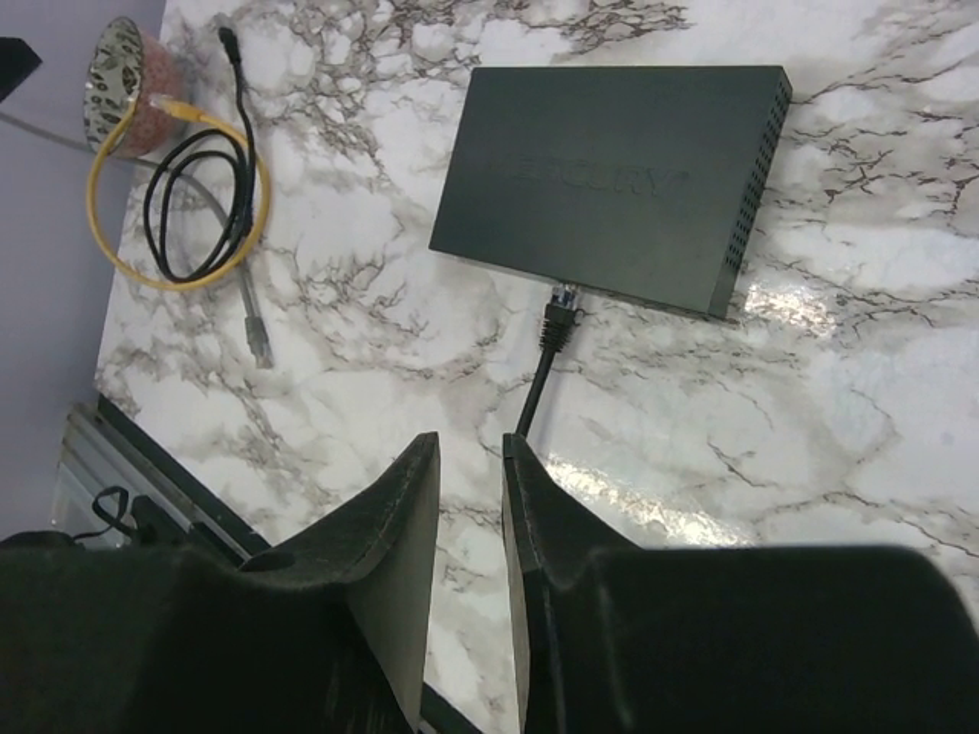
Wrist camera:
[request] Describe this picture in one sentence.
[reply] A dark gripper reaches over a white and grey marbled surface holding a flat dark box with a black cable plugged into it, with more cables and a patterned bowl-like object off to the left.
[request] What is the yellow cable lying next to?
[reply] The yellow cable is next to a coiled black cable and a patterned bowl-like object.
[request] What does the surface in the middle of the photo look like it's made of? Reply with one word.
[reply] Marble
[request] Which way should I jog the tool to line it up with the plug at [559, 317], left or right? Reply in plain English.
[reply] The answer is right.
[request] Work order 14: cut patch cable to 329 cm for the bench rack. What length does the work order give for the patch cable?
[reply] The work order gives a length of 329 cm.
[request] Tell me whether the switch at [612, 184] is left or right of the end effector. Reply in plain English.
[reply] Right, no doubt.
